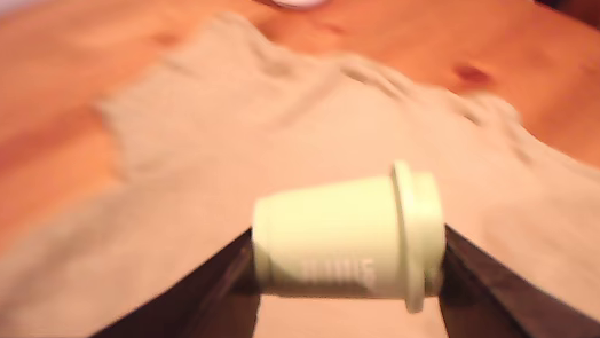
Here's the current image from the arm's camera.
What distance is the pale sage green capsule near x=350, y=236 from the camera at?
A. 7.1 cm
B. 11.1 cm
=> B
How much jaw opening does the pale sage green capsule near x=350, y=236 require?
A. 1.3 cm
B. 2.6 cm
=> B
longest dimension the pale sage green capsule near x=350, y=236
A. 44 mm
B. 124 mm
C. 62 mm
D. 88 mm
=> A
